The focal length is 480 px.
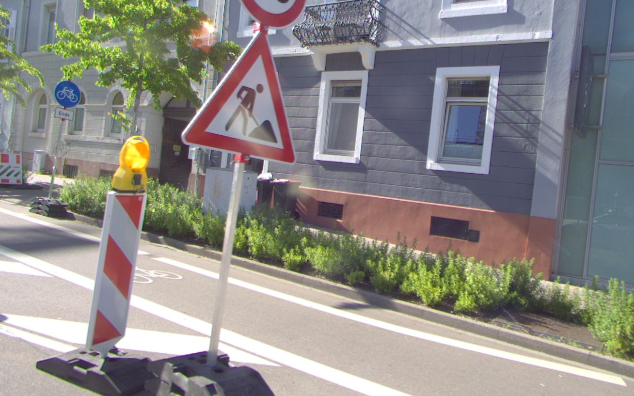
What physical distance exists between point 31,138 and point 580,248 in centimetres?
2292

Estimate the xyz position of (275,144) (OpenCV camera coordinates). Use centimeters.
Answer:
(-25, -32, 297)

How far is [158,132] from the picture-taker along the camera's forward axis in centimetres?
1801

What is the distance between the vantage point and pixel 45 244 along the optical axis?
7991 millimetres

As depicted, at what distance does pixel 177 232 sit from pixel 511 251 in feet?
22.6

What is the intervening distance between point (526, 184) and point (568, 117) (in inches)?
62.0

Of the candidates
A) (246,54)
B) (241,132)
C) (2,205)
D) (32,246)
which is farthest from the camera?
(2,205)

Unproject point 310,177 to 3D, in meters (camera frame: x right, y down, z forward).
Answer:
(-0.14, -0.55, 13.18)

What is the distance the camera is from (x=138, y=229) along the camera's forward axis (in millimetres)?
3457

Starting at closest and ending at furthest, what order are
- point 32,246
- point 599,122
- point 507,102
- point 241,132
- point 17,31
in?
point 241,132, point 32,246, point 599,122, point 507,102, point 17,31

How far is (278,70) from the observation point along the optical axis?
2.92 m

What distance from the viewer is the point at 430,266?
7256 millimetres

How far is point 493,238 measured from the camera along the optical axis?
33.5 ft

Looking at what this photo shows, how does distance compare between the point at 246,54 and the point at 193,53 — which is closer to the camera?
the point at 246,54

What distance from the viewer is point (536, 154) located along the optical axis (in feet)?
31.9

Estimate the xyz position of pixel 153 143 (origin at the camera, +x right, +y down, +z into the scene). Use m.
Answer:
(-5.88, -1.91, 17.92)

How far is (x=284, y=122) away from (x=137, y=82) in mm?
9850

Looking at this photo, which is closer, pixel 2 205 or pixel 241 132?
pixel 241 132

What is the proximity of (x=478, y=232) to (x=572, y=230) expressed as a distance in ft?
6.27

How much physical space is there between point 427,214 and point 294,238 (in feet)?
13.2

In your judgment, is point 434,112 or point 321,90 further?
point 321,90

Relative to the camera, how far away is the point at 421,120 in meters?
11.3

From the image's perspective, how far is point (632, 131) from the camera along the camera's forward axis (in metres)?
8.91
